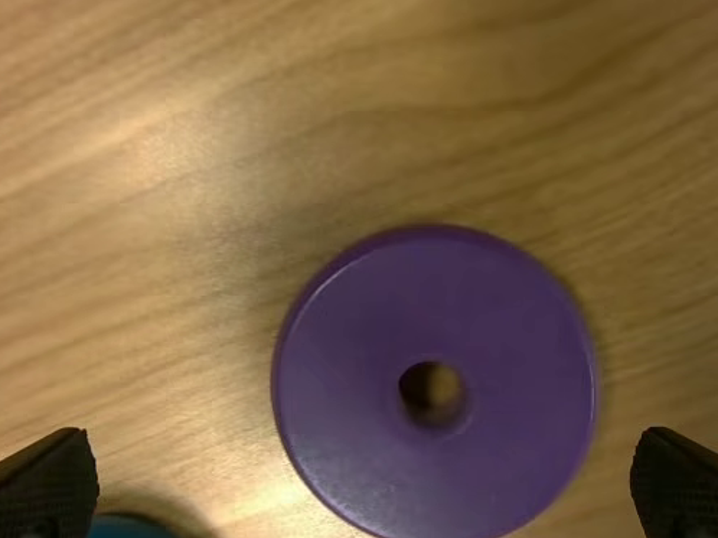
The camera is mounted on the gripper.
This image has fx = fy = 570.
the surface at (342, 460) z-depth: 0.130m
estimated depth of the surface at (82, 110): 0.149m
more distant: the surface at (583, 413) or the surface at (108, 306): The surface at (108, 306)
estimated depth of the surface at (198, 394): 0.151m
